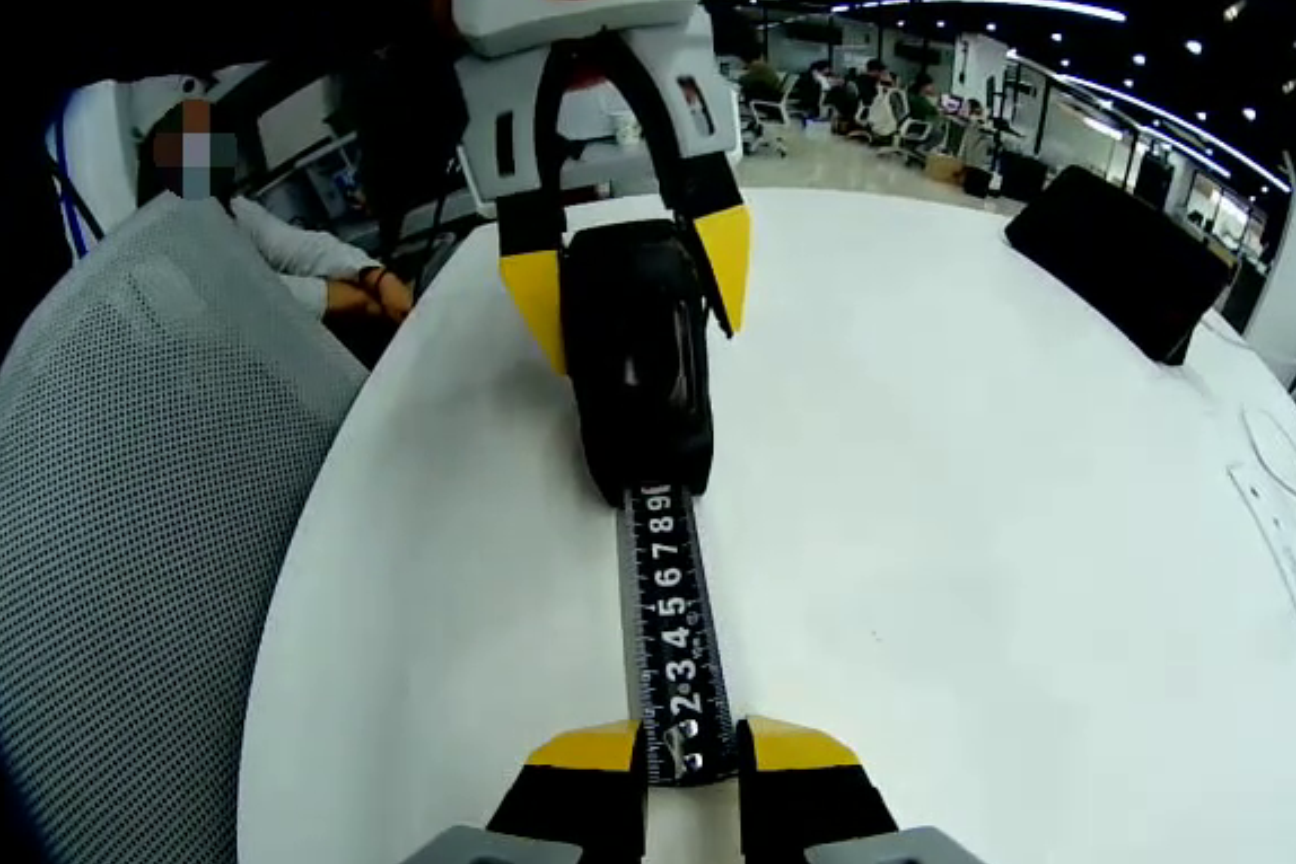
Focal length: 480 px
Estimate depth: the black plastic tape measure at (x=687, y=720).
Approximately 0.118m.
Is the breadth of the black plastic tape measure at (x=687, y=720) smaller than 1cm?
no
